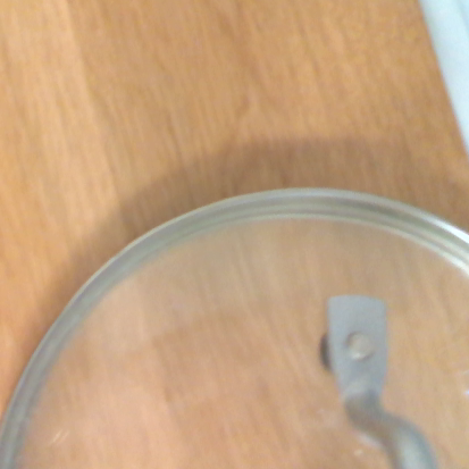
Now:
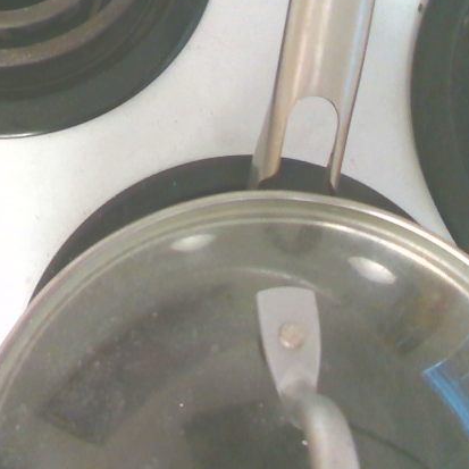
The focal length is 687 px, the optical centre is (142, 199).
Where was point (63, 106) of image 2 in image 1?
out of view
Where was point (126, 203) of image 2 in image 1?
out of view
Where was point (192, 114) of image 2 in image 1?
out of view
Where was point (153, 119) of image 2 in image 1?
out of view
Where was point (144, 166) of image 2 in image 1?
out of view
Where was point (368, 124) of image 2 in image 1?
out of view
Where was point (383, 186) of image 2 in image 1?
out of view
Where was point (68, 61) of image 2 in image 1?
out of view
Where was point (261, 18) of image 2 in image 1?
out of view
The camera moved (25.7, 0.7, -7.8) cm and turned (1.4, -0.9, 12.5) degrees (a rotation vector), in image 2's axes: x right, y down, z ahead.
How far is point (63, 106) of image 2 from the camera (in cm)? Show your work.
In image 1: out of view, so can't triangulate
Depth: about 29.7 cm
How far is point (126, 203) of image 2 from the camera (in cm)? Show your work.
In image 1: out of view, so can't triangulate
Depth: about 28.7 cm
